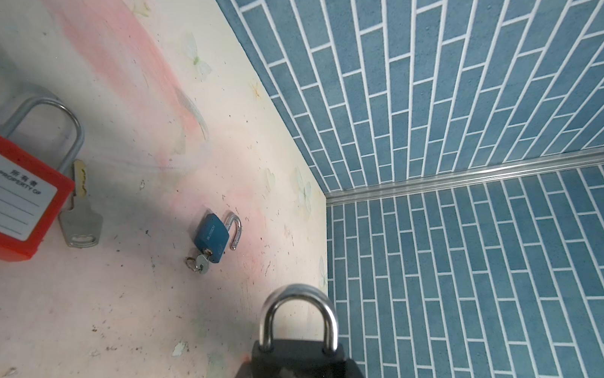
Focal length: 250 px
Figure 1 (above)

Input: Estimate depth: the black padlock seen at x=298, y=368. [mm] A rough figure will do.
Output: 75 mm.
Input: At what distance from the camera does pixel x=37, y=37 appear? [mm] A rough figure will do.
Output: 163 mm.
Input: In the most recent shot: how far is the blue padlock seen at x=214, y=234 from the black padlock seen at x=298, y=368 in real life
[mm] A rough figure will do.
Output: 206 mm.
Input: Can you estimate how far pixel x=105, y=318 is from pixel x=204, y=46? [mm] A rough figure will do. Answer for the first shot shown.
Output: 296 mm.
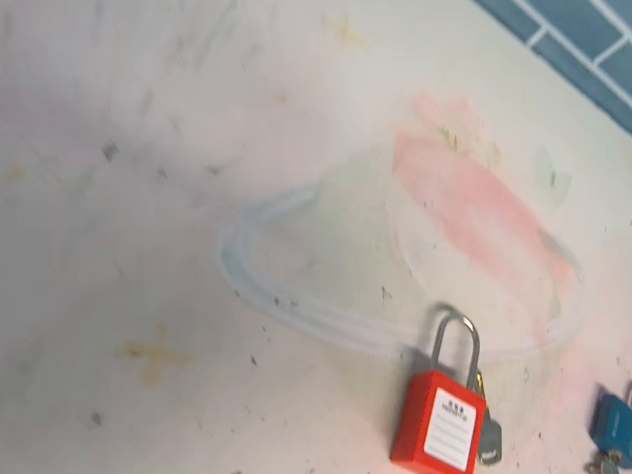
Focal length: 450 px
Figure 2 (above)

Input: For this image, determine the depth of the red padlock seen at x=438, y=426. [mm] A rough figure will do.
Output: 207 mm.
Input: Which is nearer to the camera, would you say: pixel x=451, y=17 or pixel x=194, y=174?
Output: Pixel x=194, y=174.
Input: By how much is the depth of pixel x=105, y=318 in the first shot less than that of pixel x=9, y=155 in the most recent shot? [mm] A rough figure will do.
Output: 45 mm.
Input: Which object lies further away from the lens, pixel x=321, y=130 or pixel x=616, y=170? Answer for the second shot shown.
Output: Pixel x=616, y=170.
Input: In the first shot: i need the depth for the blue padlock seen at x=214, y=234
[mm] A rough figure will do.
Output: 260 mm.
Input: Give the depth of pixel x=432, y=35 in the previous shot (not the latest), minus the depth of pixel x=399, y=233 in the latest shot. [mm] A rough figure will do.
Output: 179 mm.
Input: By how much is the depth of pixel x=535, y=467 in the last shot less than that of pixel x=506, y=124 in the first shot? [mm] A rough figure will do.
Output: 365 mm.
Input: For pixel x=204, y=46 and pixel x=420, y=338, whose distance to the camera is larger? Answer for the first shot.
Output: Pixel x=420, y=338.
